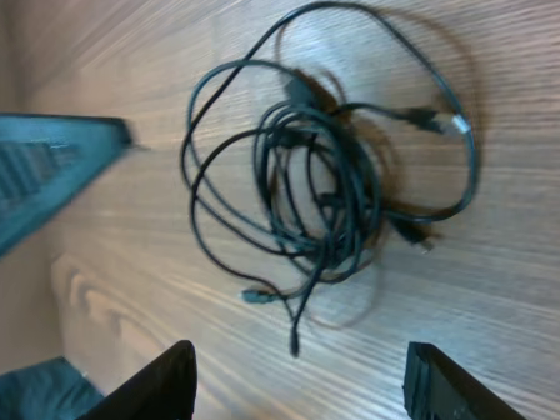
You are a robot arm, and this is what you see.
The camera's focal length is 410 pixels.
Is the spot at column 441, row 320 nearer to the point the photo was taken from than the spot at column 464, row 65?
No.

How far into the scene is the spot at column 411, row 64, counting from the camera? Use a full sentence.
The range from the camera to the spot at column 411, row 64 is 0.209m.

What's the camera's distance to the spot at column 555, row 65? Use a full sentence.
The spot at column 555, row 65 appears at a camera distance of 0.162m.

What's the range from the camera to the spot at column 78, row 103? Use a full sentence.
The z-distance from the camera to the spot at column 78, row 103 is 0.567m.

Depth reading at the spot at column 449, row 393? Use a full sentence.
The picture puts the spot at column 449, row 393 at a depth of 0.070m.

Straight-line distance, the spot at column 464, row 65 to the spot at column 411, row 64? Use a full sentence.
Between the spot at column 464, row 65 and the spot at column 411, row 64, the distance is 0.028m.

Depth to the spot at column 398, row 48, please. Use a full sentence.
Along the camera's viewing axis, the spot at column 398, row 48 is 0.214m out.

